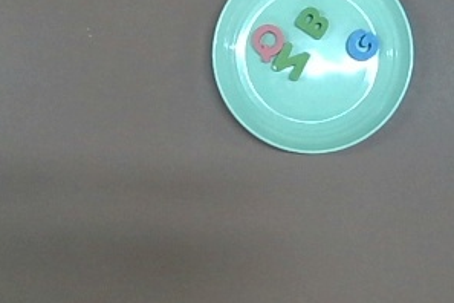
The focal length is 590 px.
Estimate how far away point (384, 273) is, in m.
0.603
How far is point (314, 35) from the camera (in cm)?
60.2
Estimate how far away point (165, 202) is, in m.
0.619
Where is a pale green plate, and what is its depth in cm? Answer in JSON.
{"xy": [326, 117], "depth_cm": 60.0}
